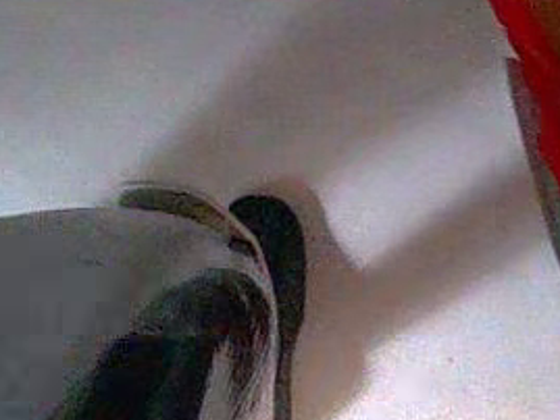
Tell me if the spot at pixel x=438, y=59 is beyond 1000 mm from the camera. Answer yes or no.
No.
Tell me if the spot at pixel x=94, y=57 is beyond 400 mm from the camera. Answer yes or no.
Yes.
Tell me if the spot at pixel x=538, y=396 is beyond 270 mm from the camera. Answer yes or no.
Yes.
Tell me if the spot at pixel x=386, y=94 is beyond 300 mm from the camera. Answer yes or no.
Yes.
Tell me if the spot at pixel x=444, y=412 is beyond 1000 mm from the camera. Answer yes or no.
No.
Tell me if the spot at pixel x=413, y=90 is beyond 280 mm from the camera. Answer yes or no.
Yes.
